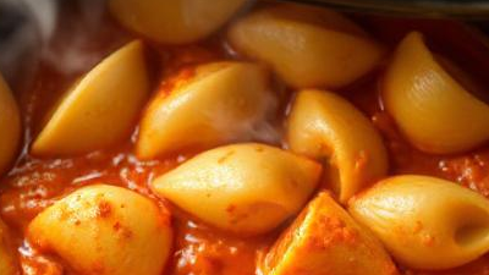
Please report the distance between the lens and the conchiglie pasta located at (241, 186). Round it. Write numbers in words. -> fifty-four centimetres
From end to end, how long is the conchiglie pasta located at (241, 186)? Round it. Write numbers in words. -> five centimetres
